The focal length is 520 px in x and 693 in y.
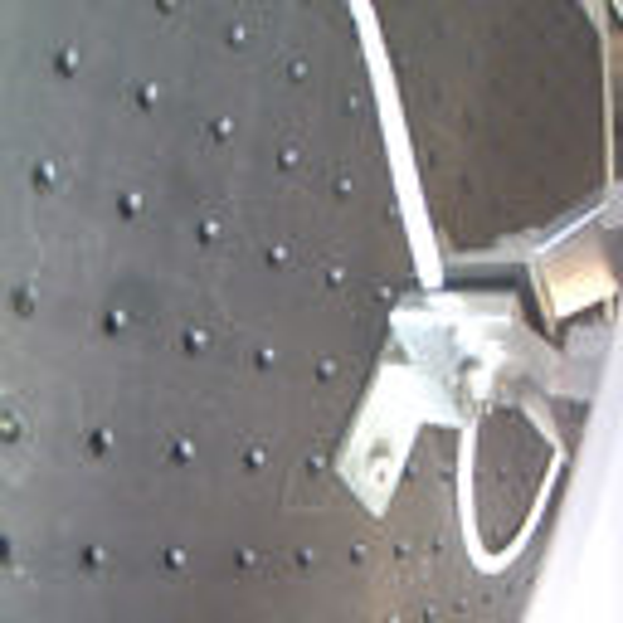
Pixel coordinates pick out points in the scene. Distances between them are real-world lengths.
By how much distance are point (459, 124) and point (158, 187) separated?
0.14 meters

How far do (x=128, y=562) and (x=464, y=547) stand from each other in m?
0.15

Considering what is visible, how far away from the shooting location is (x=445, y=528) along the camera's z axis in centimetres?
21.2

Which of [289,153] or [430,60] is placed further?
[430,60]

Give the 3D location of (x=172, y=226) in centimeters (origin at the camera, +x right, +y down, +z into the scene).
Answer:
(-3.8, -1.9, 14.0)

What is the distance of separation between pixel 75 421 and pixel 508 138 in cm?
22.0

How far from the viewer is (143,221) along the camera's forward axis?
0.14 meters

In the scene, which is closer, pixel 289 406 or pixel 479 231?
pixel 289 406

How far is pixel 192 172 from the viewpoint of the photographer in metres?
0.14

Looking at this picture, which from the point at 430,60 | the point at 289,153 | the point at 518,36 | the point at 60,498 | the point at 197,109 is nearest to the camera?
the point at 60,498

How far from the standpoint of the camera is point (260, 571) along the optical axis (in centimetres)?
15.6

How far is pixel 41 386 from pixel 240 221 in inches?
2.66

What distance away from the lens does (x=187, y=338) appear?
0.468 feet

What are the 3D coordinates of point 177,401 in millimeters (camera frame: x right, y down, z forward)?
(-36, 18, 140)

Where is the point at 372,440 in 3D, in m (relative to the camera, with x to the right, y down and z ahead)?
(0.023, 0.033, 0.180)

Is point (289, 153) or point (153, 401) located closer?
point (153, 401)

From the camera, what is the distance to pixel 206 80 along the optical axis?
0.478 feet

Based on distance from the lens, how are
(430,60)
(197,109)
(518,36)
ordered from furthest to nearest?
(518,36) → (430,60) → (197,109)

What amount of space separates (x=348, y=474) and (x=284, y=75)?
0.10m

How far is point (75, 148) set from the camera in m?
0.12

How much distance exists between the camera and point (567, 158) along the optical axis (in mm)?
288

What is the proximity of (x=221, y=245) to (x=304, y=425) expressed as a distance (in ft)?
0.17

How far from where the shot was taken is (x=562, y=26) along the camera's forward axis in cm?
29.3
